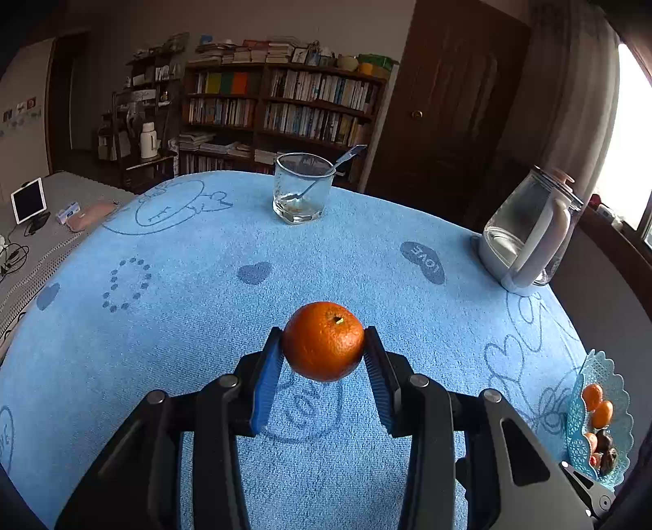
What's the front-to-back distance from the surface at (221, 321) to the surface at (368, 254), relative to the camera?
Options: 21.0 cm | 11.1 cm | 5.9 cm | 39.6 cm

11.1 cm

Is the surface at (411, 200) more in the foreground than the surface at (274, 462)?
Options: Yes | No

No

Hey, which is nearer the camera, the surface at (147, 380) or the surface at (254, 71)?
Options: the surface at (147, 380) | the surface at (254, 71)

the surface at (147, 380)

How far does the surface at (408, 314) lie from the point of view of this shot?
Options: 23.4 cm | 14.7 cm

23.4 cm

